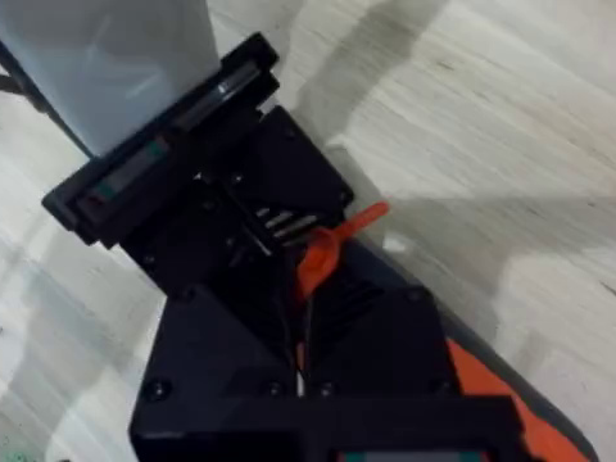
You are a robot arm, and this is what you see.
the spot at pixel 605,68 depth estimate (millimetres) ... 279
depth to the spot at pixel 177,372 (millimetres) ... 137
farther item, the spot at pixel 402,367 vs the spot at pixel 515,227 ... spot at pixel 515,227
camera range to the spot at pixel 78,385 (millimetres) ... 346
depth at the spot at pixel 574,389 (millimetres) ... 281
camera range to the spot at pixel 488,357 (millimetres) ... 290
